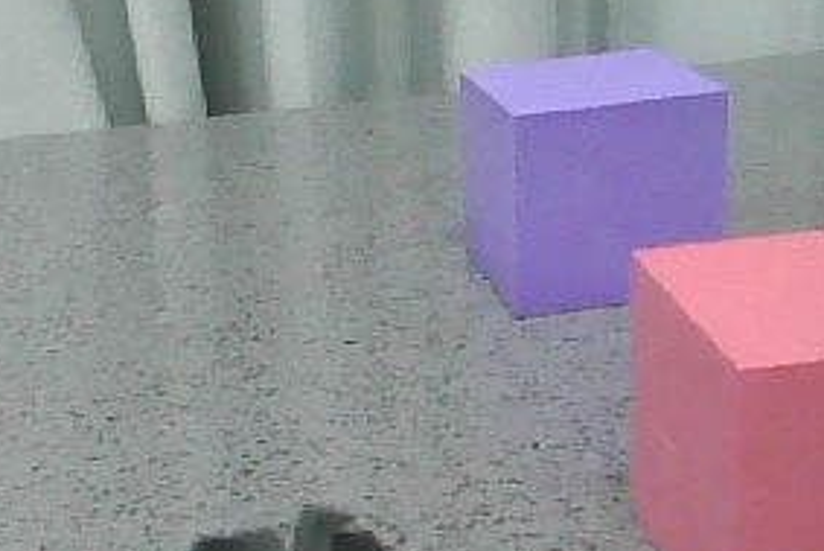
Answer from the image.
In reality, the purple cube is 8 centimeters wide.
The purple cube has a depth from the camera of 39 centimeters.
